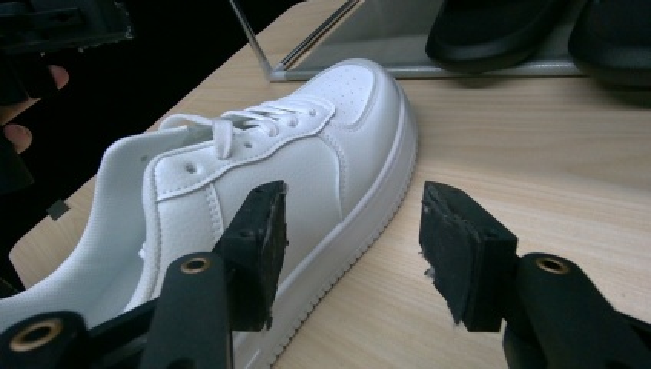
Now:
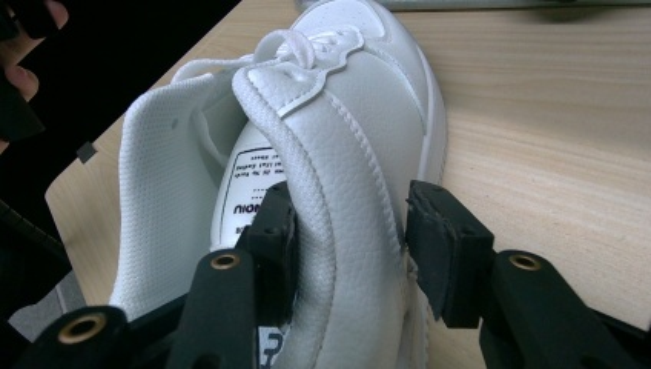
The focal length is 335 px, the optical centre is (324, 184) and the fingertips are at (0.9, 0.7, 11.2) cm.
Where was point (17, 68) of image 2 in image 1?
[16, 126]
